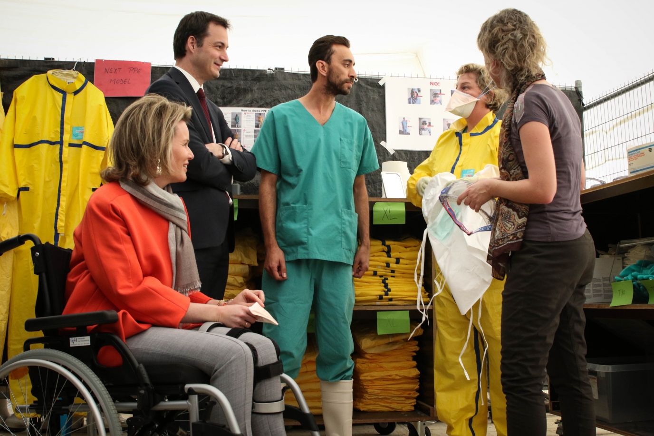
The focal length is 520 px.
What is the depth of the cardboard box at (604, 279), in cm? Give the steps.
Opposite edges: (611, 256), (595, 303)
True size ≈ 22.3 cm
Size in the image = √((611 - 595)² + (303 - 256)²) = 50 px
Depth = focal length × true size / size in the image = 520 × 22.3 / 50 = 231.9 cm
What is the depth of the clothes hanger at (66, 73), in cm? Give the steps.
Opposite edges: (50, 71), (78, 62)
True size ≈ 16.2 cm
Size in the image = √((78 - 50)² + (71 - 62)²) = 29 px
Depth = focal length × true size / size in the image = 520 × 16.2 / 29 = 290.5 cm
